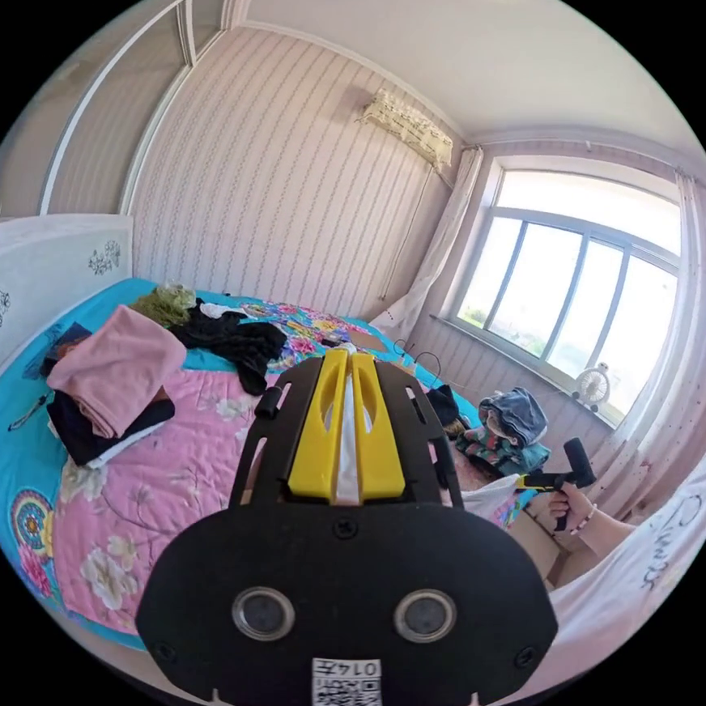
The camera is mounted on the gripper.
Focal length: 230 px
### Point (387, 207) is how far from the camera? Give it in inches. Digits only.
67.6

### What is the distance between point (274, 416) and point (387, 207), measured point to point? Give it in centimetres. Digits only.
210.0

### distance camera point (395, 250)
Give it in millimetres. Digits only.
1940

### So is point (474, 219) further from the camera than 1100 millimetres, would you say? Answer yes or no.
yes

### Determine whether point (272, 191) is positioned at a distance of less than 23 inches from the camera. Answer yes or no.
no

